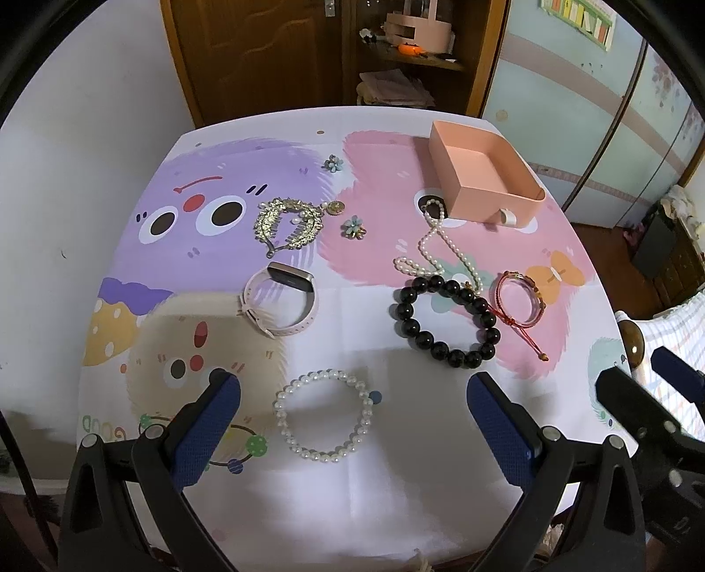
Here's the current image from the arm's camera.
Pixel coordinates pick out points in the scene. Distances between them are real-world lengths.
[INFO] line length the point at [285, 405] to the point at [447, 461]: 13.3 cm
[INFO] the point at [406, 349] distance from lens: 21.6 cm
[INFO] farther from lens, the point at [447, 461] or the point at [205, 202]: The point at [205, 202]
[INFO] depth reading for the point at [214, 127]: 40.8 cm
[INFO] the point at [285, 405] camera distance: 19.3 cm
[INFO] deeper of the point at [192, 206] and the point at [250, 352]: The point at [192, 206]
[INFO] straight-line distance the point at [192, 206] to the point at [205, 202]: 2.0 cm
